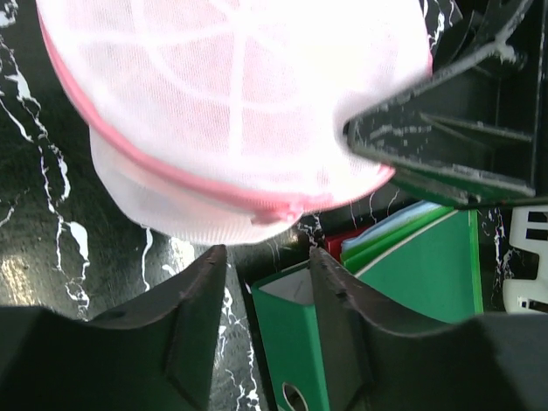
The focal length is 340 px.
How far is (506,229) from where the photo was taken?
0.465 m

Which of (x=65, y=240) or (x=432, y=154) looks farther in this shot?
(x=65, y=240)

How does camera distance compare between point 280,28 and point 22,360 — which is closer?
point 22,360

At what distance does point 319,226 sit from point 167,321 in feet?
0.845

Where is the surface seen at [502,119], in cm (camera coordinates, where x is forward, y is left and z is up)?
(15.2, -10.3, 3.9)

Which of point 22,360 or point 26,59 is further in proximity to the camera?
point 26,59

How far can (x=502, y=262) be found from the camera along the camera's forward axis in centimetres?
46.5

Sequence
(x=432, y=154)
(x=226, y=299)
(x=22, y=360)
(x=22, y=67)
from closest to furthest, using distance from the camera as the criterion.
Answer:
(x=22, y=360)
(x=432, y=154)
(x=22, y=67)
(x=226, y=299)

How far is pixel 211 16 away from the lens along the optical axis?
0.117m

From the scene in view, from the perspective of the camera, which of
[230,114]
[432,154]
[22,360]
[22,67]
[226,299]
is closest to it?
[22,360]

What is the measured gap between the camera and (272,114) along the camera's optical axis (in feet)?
0.389

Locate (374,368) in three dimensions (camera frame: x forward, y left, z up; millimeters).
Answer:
(58, -17, -28)

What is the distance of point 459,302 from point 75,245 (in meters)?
0.394

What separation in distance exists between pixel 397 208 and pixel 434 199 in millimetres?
204

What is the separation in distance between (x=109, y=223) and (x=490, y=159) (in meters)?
0.230

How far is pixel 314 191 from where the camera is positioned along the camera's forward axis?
12.1 centimetres

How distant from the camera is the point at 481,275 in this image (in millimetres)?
445

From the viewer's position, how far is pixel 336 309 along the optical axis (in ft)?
0.300

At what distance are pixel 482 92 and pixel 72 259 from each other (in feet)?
0.836

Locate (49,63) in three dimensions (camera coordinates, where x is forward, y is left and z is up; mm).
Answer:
(217, 144, 91)

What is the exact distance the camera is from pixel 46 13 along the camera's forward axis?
104 millimetres

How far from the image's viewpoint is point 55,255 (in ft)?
0.727
